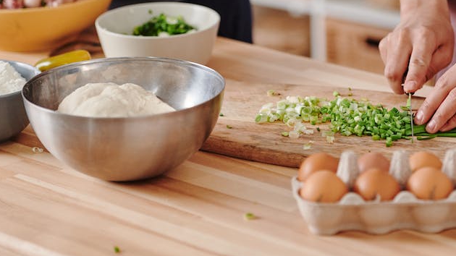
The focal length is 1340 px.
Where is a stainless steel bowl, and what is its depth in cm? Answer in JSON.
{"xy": [129, 132], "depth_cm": 133.4}
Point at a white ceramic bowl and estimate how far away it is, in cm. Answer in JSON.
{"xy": [159, 45], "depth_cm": 164.6}
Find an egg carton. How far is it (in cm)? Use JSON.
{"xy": [428, 209], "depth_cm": 127.5}
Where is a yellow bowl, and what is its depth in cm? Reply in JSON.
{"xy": [21, 22], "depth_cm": 172.0}
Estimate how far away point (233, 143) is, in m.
1.446
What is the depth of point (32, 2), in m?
1.742
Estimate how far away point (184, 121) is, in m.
1.352
